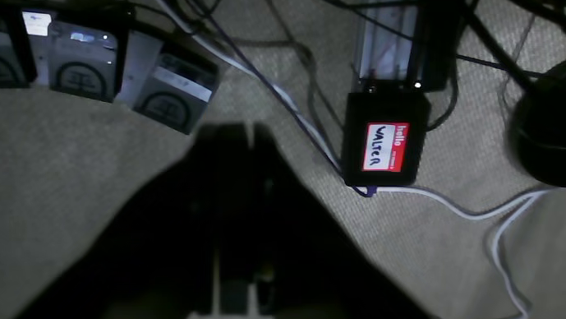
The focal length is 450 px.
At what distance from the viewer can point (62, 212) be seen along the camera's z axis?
0.612 meters

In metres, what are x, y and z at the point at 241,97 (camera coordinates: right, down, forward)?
(-0.054, -0.079, 0.567)

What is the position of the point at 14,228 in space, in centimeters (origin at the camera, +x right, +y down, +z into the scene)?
(-39.9, 10.2, 62.0)

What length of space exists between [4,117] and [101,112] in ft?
0.427

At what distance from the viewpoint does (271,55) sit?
0.537 metres

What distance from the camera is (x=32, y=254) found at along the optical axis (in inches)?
25.47

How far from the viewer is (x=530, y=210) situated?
68.1 centimetres

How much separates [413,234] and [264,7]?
0.404 metres

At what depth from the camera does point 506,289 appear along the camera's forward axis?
2.504 ft

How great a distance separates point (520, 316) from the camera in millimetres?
796

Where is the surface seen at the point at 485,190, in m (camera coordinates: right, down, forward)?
(0.278, 0.043, 0.661)

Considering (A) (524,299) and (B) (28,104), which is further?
(A) (524,299)

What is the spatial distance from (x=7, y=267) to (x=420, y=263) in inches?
25.57

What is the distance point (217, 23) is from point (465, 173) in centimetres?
39.2

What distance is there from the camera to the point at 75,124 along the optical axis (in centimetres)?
54.2

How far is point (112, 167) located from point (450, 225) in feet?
1.624

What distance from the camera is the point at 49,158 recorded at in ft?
1.853

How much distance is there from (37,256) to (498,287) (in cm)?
72.9

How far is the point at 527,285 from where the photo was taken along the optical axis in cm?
75.9
